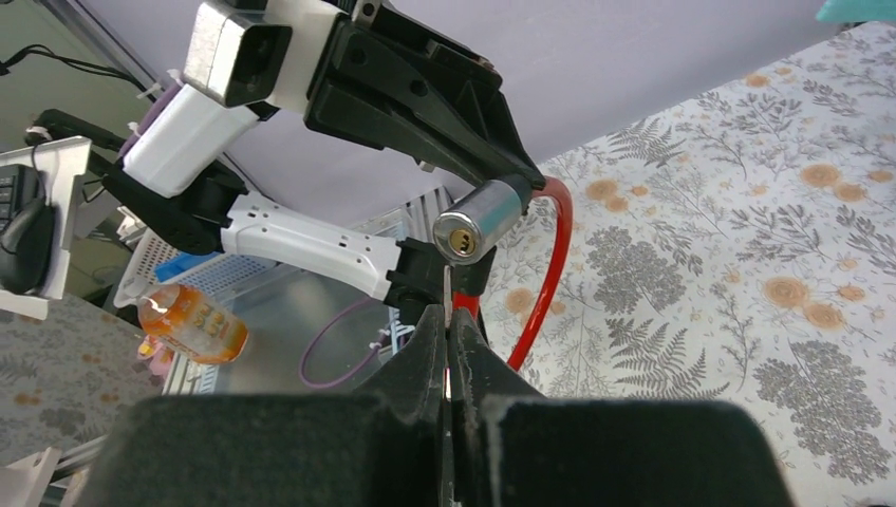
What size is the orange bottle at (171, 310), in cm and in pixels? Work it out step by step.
Physical size ≈ 19.5 cm
Endpoints: (130, 284), (238, 353)
Apparent size = √((238 - 130)² + (353 - 284)²) = 128 px
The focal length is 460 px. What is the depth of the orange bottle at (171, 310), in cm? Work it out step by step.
Distance = focal length · physical size / apparent size = 460 · 19.5 / 128 = 70.1 cm
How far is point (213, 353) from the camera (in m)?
0.748
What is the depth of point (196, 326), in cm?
70.9
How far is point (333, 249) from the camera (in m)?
0.523
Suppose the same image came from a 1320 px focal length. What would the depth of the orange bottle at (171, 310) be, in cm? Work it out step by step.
Distance = focal length · physical size / apparent size = 1320 · 19.5 / 128 = 201.1 cm
